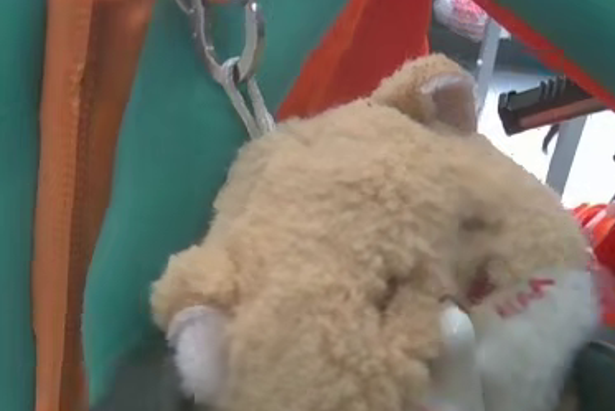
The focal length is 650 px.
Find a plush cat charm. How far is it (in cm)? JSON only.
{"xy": [391, 372], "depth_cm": 7.3}
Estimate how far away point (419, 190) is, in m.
0.081
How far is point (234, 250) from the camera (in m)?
0.076
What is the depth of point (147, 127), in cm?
8.7
